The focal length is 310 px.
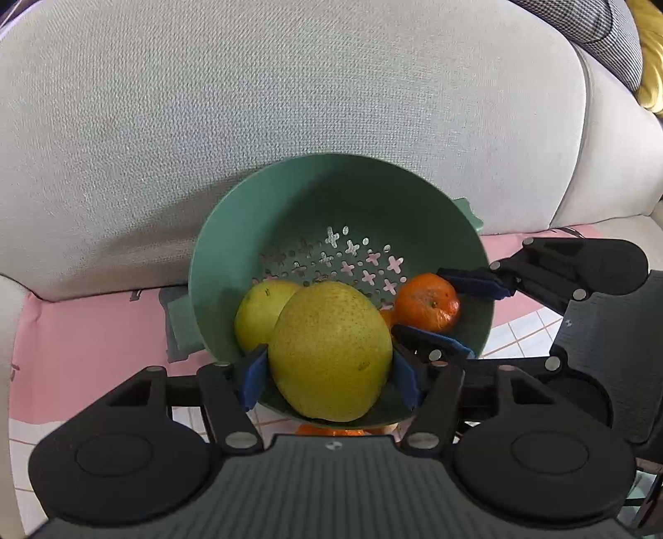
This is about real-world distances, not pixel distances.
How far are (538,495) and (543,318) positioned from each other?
307mm

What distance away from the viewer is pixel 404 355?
12.3cm

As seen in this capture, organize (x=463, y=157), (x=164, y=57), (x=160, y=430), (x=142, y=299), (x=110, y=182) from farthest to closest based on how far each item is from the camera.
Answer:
1. (x=463, y=157)
2. (x=142, y=299)
3. (x=110, y=182)
4. (x=164, y=57)
5. (x=160, y=430)

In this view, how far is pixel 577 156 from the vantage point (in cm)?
33.8

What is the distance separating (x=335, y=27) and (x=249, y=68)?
7.2 centimetres

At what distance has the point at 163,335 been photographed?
0.227 m

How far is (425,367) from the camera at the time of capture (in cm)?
10.5

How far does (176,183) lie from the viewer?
0.690 ft

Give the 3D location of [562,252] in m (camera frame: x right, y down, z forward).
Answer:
(0.129, -0.013, 0.139)

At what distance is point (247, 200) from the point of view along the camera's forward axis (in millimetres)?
216

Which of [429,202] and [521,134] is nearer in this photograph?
[429,202]

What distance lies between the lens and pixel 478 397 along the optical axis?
85 millimetres

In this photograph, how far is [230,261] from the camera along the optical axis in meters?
0.218

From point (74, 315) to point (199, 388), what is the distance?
0.268 meters

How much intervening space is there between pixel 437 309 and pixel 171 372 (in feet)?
0.655

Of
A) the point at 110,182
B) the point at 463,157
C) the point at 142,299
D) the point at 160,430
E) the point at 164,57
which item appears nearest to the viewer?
the point at 160,430

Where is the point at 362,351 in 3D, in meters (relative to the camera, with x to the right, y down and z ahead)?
(0.011, 0.030, 0.118)

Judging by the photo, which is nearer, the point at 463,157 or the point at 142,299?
the point at 142,299

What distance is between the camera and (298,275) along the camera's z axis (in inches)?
10.24

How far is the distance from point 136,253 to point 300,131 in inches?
6.98

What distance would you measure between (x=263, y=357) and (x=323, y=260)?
15.9 centimetres

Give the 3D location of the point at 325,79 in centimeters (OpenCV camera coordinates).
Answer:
(-0.7, -14.7, 19.9)

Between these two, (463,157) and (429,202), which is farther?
(463,157)
